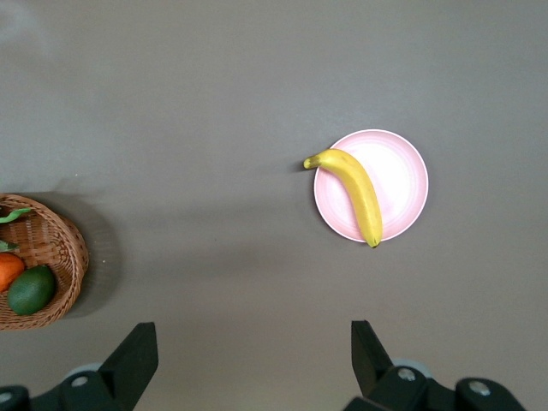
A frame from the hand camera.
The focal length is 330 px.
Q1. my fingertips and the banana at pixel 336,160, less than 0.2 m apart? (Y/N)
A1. N

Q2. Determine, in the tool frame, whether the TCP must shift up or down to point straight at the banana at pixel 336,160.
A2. up

